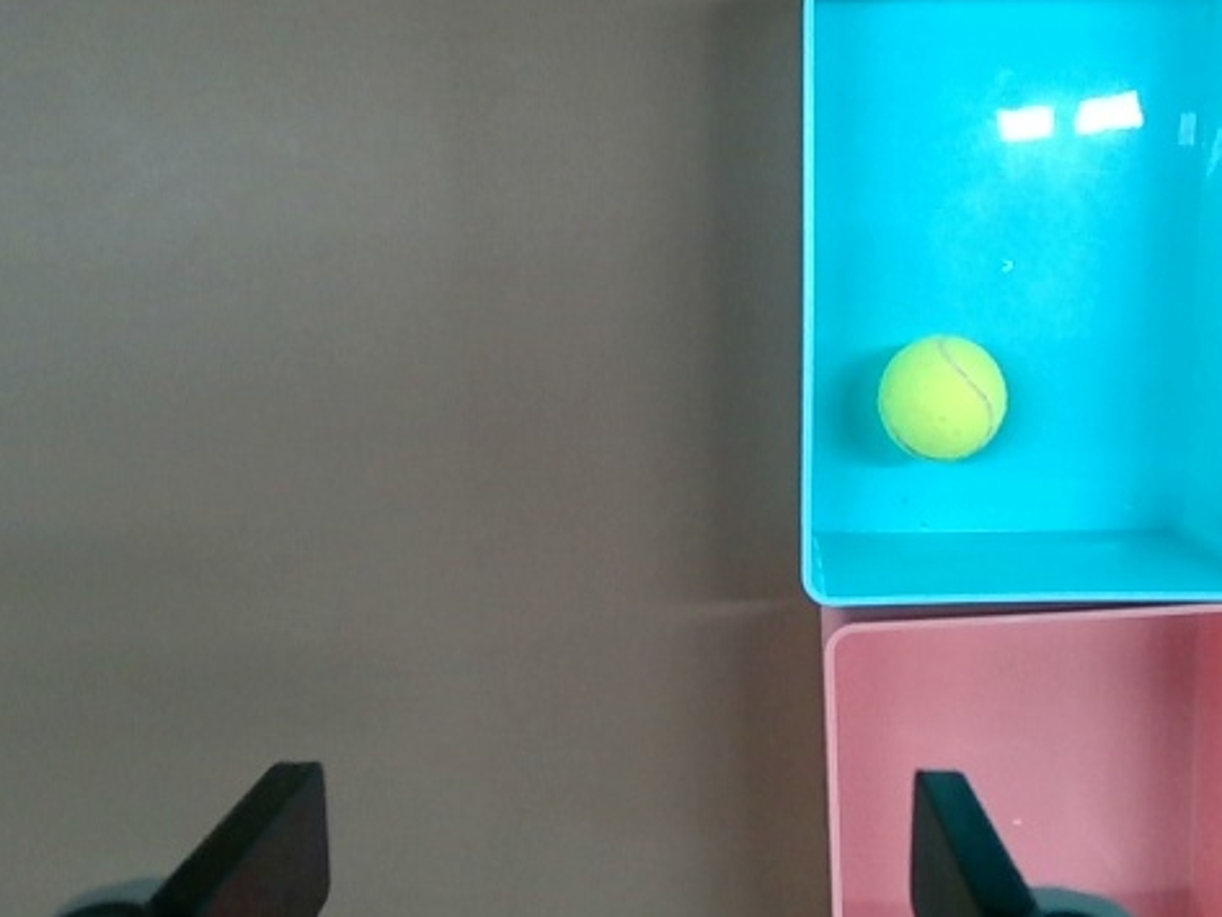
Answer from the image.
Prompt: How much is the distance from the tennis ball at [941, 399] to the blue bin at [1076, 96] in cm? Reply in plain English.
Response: I get 19.1 cm.

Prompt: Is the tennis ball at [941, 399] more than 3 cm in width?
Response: yes

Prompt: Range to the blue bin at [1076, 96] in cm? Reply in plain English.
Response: The depth is 54.3 cm.

